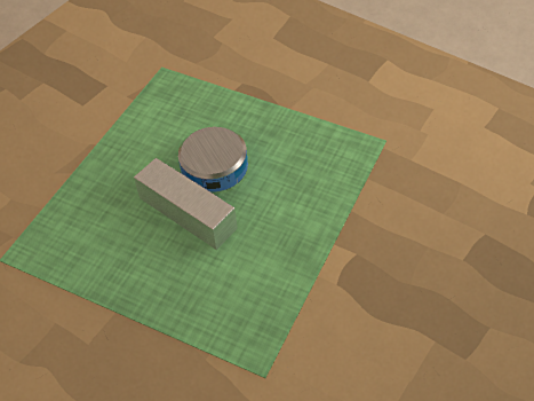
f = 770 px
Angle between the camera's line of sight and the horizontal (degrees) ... 53 deg
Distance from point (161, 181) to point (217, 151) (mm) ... 81 millimetres
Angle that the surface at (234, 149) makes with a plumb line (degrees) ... 90 deg
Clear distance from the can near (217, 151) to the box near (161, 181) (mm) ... 12 millimetres
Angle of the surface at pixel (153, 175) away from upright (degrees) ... 90 deg
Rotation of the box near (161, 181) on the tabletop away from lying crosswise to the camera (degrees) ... 39 deg
